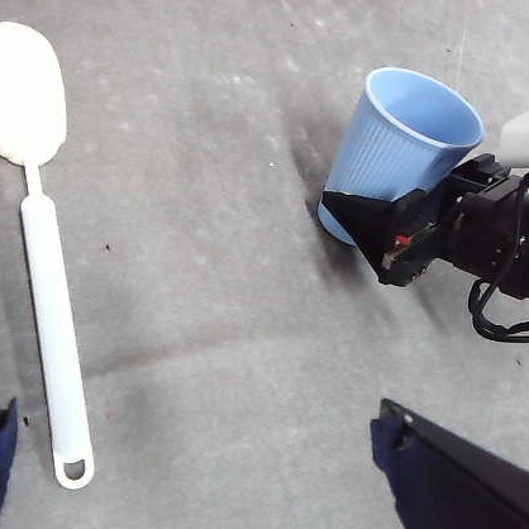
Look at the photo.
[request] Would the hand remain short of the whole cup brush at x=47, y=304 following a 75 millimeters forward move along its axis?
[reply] Yes.
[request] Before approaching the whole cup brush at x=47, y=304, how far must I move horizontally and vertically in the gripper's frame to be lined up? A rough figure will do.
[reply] Left by 82 millimeters, then down by 37 millimeters.
